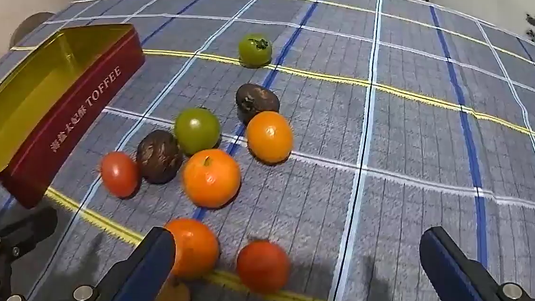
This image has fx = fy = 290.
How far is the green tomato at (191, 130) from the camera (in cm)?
22.1
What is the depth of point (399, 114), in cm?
27.2
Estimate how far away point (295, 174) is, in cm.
22.2
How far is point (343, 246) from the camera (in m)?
0.185
